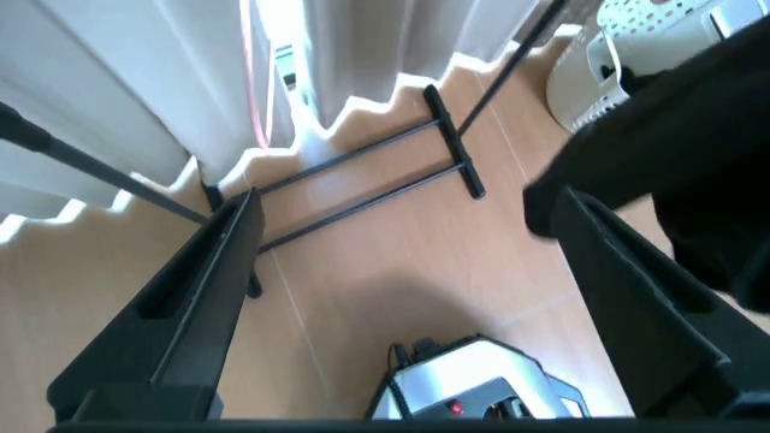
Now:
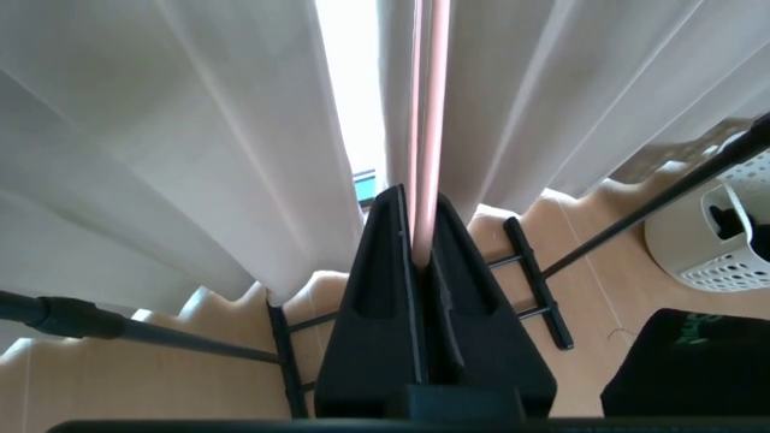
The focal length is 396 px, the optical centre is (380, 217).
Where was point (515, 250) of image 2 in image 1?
[434, 115]
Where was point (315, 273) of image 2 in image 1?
[247, 151]
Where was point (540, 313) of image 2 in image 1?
[457, 169]
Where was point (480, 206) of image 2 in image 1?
[400, 75]
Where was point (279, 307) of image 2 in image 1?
[215, 186]
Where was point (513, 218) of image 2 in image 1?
[431, 85]
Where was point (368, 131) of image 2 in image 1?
out of view
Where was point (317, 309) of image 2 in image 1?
[252, 186]
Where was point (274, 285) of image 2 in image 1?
[205, 155]
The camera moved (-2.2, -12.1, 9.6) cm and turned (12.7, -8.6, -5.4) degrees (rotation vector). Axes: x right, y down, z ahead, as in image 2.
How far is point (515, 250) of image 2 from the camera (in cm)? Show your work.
Same point in image 1: (434, 115)
Lens distortion: small
With the camera's turn undone = (434, 115) rotated by (-12.7, 8.6, 5.4) degrees = (499, 211)
Disparity in y = 211 - 250 = -39 px
Pixels from centre = 211 - 217 = -6 px
Depth = (focal length * move down - pixels from centre * move ahead) / disparity = (396 * (-12.1) - (-6) * 9.6) / (-39) = (-4791.6 - (-57.6)) / (-39) = -4734 / (-39) = 121.4 cm
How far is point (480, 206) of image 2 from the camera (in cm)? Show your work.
Same point in image 1: (400, 75)
Lens distortion: small
With the camera's turn undone = (400, 75) rotated by (-12.7, 8.6, 5.4) degrees = (467, 171)
Disparity in y = 171 - 206 = -35 px
Pixels from centre = 171 - 217 = -46 px
Depth = (focal length * move down - pixels from centre * move ahead) / disparity = (396 * (-12.1) - (-46) * 9.6) / (-35) = (-4791.6 - (-441.6)) / (-35) = -4350 / (-35) = 124.3 cm
